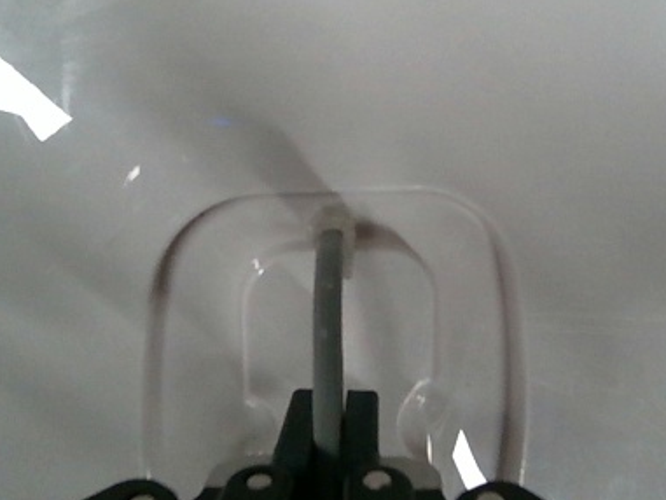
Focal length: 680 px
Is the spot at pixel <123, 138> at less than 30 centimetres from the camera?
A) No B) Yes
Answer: B
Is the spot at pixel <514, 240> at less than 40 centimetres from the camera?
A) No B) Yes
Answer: B
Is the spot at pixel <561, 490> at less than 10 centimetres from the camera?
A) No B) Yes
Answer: A
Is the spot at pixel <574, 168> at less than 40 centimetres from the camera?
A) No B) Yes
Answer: B
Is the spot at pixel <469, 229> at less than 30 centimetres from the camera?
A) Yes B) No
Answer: A
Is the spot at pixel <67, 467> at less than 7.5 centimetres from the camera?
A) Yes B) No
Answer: B
